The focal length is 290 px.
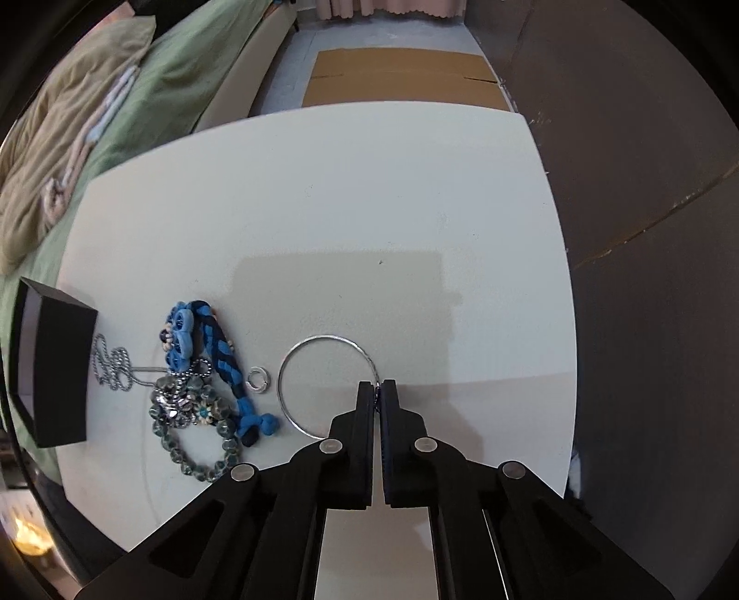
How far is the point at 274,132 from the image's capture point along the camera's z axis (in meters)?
0.158

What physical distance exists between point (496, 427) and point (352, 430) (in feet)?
0.249

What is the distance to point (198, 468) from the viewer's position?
124 millimetres

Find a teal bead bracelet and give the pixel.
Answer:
(199,443)

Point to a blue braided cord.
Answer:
[222,351]

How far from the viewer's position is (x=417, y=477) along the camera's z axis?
0.068 m

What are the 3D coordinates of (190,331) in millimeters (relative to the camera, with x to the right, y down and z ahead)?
(-98, 7, 129)

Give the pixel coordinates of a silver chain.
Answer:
[113, 365]

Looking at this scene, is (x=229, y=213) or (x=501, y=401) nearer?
(x=501, y=401)

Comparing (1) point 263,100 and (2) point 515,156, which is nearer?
(2) point 515,156

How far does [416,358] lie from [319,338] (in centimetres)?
4.7

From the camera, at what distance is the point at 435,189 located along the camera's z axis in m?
0.142

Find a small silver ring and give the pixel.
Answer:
(257, 381)

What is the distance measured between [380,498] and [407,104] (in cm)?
23.9

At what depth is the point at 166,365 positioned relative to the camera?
136 millimetres

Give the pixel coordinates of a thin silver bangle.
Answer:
[296, 365]

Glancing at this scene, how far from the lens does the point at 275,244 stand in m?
0.144

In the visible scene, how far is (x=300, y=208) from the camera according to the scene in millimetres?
146

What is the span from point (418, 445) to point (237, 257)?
133 mm

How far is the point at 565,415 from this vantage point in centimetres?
11.7

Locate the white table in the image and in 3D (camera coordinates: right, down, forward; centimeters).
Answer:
[324, 208], at (-2.7, -5.9, 14.5)

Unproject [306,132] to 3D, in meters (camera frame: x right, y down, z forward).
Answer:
(-0.044, -0.123, 0.156)

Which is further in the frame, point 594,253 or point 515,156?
point 594,253
